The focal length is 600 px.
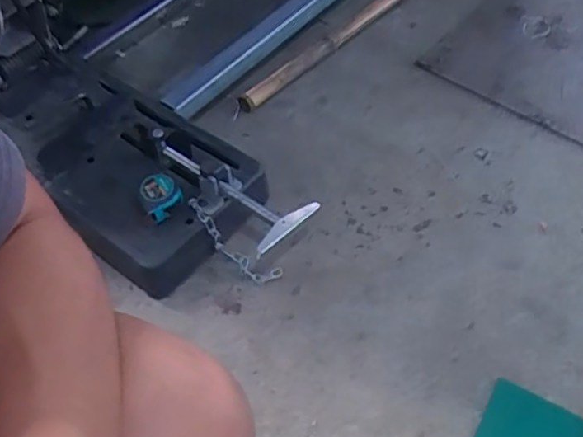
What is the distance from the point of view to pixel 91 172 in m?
0.906

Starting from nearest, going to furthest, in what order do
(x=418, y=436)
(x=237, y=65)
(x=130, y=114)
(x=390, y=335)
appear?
1. (x=418, y=436)
2. (x=390, y=335)
3. (x=130, y=114)
4. (x=237, y=65)

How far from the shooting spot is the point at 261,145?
1.037m

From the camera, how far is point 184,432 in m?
0.327

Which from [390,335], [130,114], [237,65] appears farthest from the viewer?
[237,65]

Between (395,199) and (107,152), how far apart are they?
453mm

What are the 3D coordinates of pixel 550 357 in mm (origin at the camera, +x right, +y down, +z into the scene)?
(343, 184, 795)

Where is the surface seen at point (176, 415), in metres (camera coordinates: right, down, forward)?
(-0.062, 0.106, 0.327)

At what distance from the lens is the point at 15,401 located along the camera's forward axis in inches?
9.99

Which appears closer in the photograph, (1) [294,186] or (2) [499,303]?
(2) [499,303]

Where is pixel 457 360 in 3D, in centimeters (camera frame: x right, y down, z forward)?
(21.8, 18.7, 79.1)

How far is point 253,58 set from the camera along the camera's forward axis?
1.121m

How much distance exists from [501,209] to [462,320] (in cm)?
22.2

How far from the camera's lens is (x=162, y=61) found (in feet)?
3.905

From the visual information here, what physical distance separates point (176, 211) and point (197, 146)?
0.140 metres

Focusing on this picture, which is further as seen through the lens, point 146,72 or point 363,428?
point 146,72

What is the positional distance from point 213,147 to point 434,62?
48.4 centimetres

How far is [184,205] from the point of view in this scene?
0.855 m

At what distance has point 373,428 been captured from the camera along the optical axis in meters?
0.748

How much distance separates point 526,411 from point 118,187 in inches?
24.69

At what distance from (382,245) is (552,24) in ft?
2.272

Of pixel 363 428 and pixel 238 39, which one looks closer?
pixel 363 428

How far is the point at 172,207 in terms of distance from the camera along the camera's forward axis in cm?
85.0
